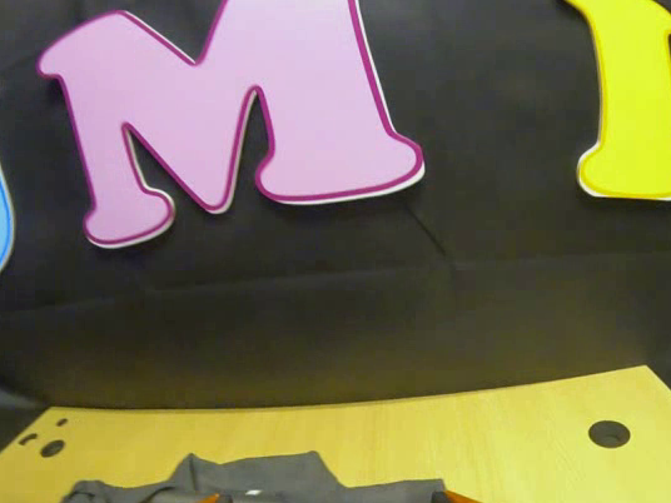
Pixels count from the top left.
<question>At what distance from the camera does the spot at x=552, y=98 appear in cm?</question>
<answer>Roughly 33.3 cm.</answer>
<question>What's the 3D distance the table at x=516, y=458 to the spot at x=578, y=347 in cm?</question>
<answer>19.9 cm or so.</answer>
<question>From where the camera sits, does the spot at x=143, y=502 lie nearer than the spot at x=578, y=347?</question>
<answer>Yes.</answer>
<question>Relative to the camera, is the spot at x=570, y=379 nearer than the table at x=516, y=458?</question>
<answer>No.</answer>
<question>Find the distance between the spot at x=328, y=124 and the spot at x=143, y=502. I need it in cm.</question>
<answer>Just about 52.7 cm.</answer>
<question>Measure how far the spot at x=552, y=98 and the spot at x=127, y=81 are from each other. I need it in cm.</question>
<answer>Estimated: 41.6 cm.</answer>
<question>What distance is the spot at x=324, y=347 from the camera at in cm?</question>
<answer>48.0 cm, roughly.</answer>
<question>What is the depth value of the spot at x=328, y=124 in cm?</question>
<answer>Depth: 35.6 cm.</answer>
